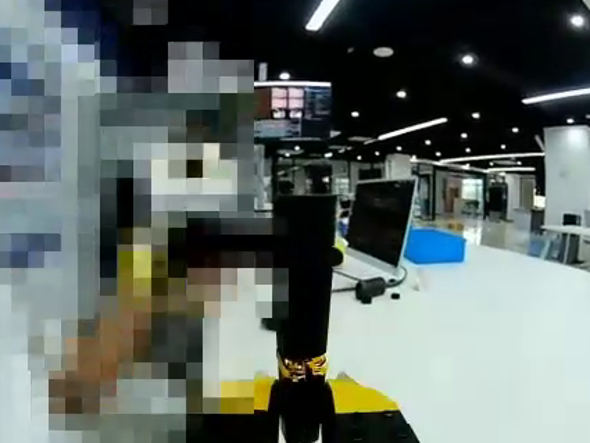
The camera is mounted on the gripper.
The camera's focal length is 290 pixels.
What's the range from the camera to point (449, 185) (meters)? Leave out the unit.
5.08
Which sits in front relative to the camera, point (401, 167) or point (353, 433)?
point (353, 433)
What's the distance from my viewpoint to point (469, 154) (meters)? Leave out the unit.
4.97
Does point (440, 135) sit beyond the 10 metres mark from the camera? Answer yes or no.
No
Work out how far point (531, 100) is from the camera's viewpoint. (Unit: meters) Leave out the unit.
3.19
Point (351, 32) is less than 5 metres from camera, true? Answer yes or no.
Yes
